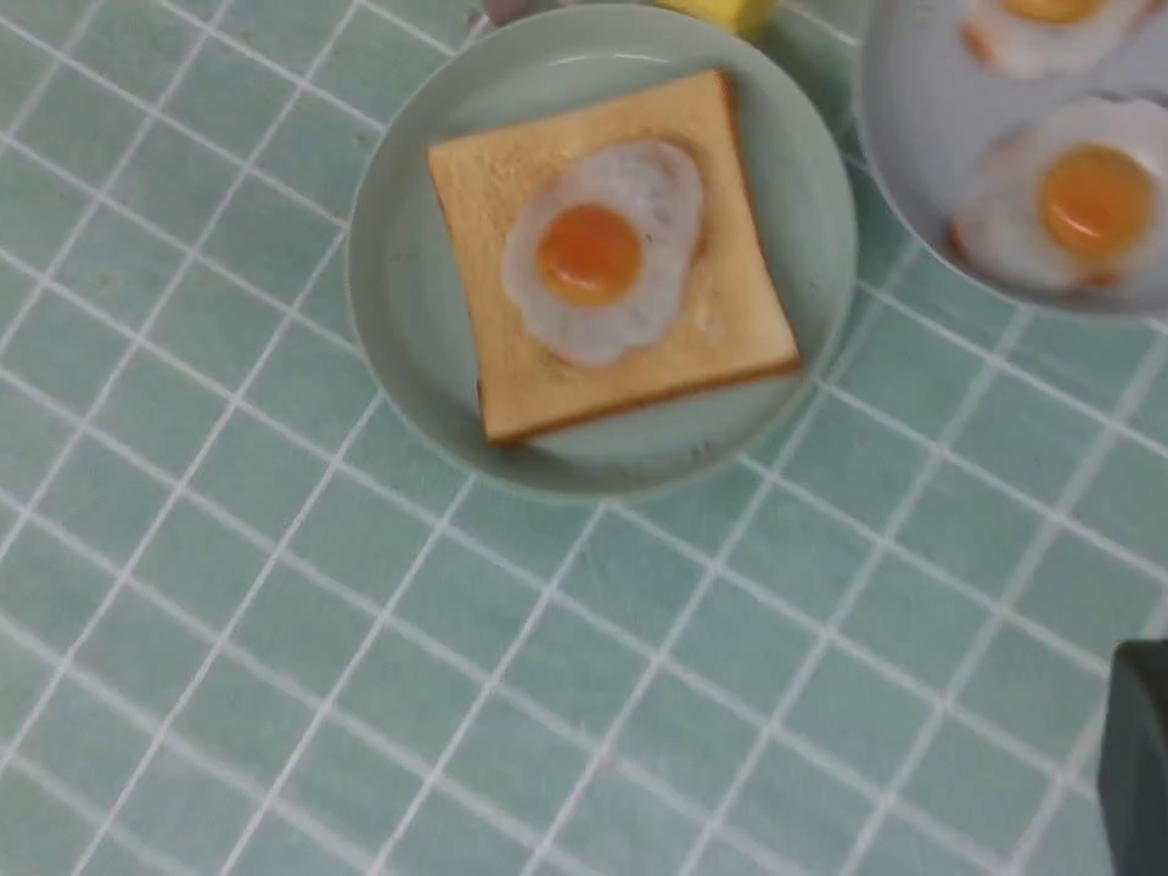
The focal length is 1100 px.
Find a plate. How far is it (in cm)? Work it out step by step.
Position in the image: (578, 56)
Endpoints: (348, 251), (855, 251)
Apparent size = 855 - 348 = 507 px
Physical size ≈ 18.9 cm
Distance = focal length * physical size / apparent size = 1100 * 18.9 / 507 = 41.0 cm
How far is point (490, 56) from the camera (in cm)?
41.8
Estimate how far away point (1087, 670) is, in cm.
39.0
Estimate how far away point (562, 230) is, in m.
0.399
